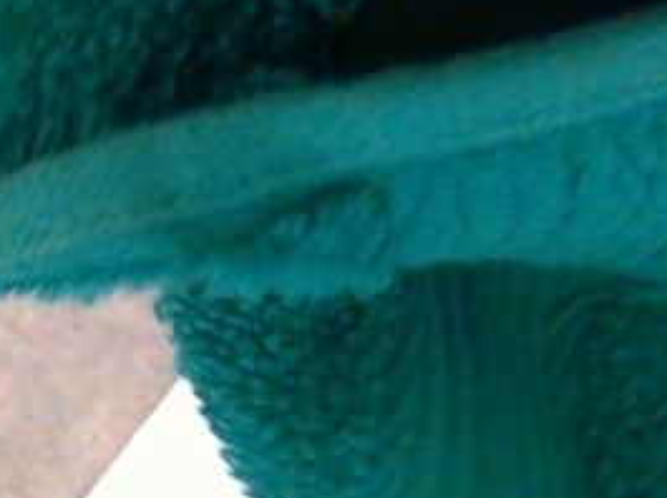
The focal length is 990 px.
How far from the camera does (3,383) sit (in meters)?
0.678

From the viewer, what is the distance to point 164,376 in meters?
0.740

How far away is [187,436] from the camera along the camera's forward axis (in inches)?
26.07

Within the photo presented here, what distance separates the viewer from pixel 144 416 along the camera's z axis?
732mm
